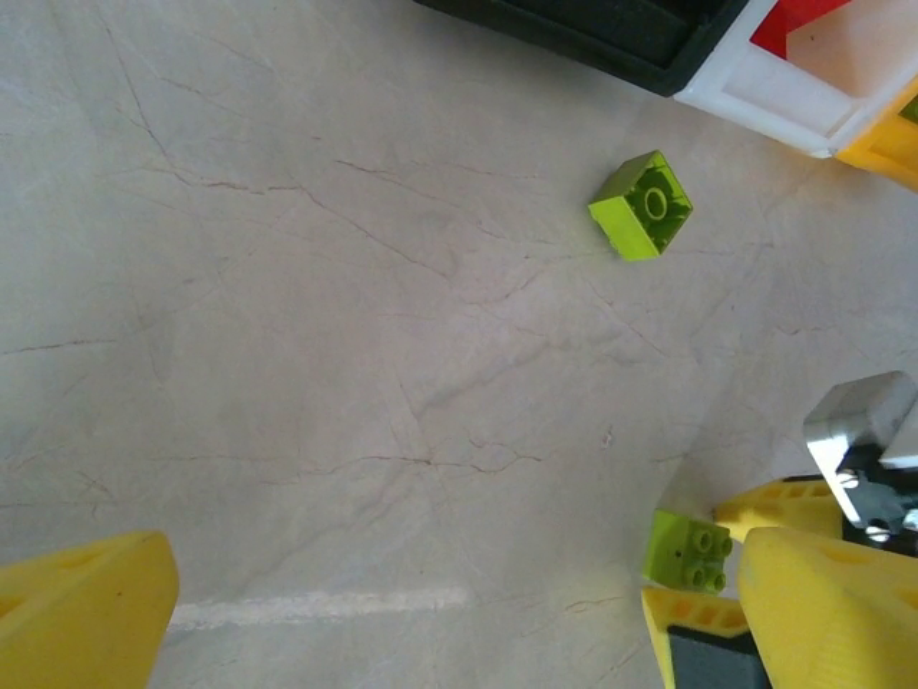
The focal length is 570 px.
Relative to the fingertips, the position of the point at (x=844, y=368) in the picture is higher.
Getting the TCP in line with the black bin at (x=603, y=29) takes 5.4cm to the right and 8.6cm up.
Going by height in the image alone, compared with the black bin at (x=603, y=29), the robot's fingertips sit lower.
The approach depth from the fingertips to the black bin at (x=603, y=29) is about 16.0cm.
